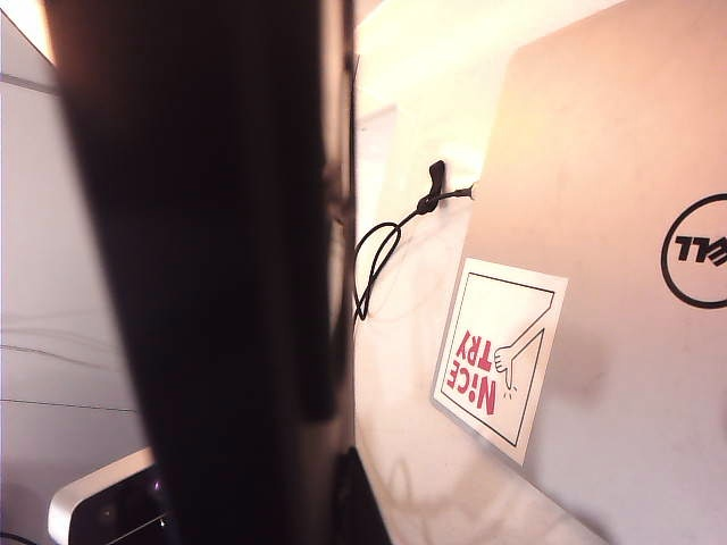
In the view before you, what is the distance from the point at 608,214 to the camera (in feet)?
0.738

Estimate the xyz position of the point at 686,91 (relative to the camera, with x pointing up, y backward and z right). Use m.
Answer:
(0.070, -0.201, 0.123)

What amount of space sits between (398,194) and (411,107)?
0.090 metres

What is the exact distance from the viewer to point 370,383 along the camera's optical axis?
472mm

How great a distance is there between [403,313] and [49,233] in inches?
34.34

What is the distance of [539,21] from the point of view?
1.112ft

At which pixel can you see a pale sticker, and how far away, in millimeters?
[500,358], 274 millimeters

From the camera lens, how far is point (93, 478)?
214mm

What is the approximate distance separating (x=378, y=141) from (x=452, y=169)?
0.194m

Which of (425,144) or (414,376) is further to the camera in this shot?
(425,144)

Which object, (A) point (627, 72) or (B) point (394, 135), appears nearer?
(A) point (627, 72)

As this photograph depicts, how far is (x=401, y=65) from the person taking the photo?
561mm

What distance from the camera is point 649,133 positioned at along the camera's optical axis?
0.213m

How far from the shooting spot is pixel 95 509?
20.8cm

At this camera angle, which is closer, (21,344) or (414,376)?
(414,376)

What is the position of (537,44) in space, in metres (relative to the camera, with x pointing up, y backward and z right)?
(0.130, -0.299, 0.097)

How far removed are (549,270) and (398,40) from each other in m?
0.425

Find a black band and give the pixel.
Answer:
(434, 175)

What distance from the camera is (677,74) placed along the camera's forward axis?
206mm

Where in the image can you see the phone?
[206,274]
